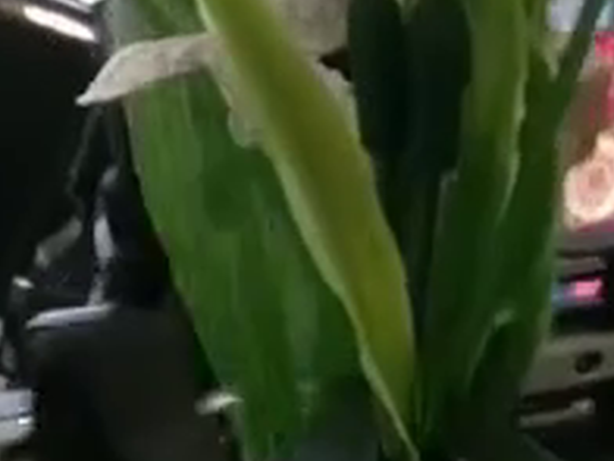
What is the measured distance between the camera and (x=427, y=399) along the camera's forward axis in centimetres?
10.0

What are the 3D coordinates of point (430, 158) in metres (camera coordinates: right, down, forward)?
(0.012, -0.007, 0.102)

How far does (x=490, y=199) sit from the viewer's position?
0.332ft

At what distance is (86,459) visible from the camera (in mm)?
188

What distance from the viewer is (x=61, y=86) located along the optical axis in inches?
66.65

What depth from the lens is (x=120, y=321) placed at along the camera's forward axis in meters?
0.196

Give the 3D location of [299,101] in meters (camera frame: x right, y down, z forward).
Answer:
(-0.001, -0.012, 0.098)

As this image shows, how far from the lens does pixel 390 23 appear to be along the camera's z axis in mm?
103

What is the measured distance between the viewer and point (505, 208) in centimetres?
10.1

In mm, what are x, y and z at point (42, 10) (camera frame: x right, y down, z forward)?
(-446, -368, 1714)

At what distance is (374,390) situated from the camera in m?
0.098

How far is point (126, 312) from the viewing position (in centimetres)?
20.1
